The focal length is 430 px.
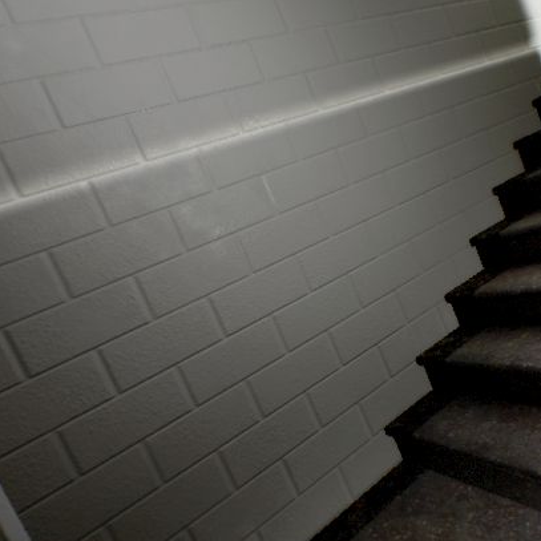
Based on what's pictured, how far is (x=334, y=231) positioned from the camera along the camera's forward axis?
179 centimetres

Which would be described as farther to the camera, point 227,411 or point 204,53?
point 204,53

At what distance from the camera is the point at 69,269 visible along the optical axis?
52.4 inches

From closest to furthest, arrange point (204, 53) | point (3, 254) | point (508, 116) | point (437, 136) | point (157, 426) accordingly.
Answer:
point (3, 254) → point (157, 426) → point (204, 53) → point (437, 136) → point (508, 116)

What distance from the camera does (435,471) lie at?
1635mm

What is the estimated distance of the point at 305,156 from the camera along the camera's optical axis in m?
1.78

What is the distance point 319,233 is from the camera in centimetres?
176

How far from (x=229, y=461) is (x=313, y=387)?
0.42m

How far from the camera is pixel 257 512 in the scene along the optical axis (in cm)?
148

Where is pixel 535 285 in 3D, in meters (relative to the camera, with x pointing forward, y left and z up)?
(1.64, -1.03, -0.06)

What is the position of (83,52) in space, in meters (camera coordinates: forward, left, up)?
(1.44, 0.61, 0.71)

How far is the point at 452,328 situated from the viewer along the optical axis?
2026 mm

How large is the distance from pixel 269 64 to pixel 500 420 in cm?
162

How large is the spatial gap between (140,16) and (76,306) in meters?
1.03

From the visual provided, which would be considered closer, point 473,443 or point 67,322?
point 67,322

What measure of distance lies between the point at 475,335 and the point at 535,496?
2.38 feet

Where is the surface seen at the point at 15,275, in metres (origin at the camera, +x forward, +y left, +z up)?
(1.26, 0.75, -0.02)

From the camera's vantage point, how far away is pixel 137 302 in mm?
1405

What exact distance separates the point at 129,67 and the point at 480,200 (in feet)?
5.78

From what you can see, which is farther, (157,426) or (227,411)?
(227,411)

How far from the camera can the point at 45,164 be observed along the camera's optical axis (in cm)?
134

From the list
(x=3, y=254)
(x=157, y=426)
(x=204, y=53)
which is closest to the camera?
(x=3, y=254)

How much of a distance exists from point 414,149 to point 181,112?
1.12 meters
